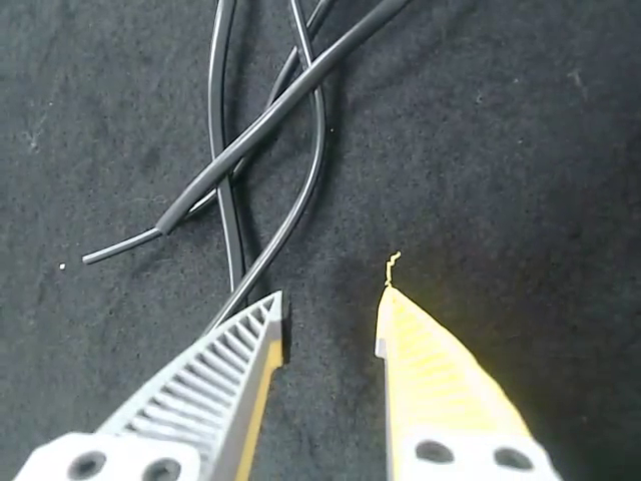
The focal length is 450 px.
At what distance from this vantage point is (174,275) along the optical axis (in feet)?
0.51

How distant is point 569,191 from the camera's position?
11.8cm

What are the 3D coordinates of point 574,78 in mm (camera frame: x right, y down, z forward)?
(69, -41, 119)

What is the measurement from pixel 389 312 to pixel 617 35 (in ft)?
0.30

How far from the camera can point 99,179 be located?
16.8 cm

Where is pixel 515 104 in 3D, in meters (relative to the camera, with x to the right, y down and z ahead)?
(0.055, -0.035, 0.123)

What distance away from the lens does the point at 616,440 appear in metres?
0.11

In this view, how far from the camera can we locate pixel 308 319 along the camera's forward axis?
0.14 m

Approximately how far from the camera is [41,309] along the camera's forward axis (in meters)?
0.17

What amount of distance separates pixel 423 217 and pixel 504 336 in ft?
0.12

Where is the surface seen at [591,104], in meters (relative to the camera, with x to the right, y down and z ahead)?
(0.072, -0.033, 0.118)

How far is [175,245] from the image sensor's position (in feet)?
0.51

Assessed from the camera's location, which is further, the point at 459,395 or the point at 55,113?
the point at 55,113

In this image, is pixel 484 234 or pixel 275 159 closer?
pixel 484 234

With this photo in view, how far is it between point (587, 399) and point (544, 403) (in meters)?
0.01

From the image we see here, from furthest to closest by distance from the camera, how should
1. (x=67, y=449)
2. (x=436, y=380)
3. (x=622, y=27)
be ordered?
1. (x=622, y=27)
2. (x=436, y=380)
3. (x=67, y=449)

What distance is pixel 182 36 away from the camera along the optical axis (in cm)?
15.8

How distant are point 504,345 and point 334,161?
0.07 metres

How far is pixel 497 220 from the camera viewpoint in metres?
0.12

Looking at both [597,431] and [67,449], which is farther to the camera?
[597,431]

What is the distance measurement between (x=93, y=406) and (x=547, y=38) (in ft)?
0.61

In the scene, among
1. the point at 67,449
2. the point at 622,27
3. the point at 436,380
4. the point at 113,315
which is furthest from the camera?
the point at 113,315

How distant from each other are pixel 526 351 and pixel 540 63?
3.00 inches
